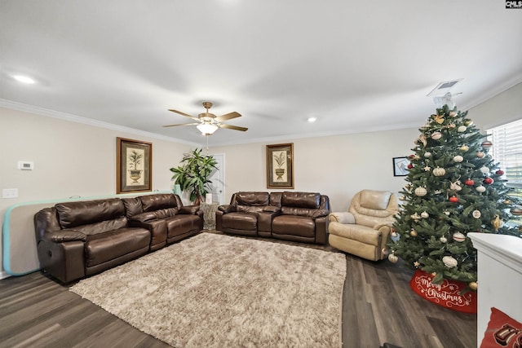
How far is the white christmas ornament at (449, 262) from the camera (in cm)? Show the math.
Edges: (442, 261), (457, 261)
True span ≈ 14.9 cm
Span in pixels = 457 - 442 = 15 px
Focal length ≈ 180 px
Distance from the camera = focal length · true span / span in pixels = 180 · 14.9 / 15 = 178.8 cm
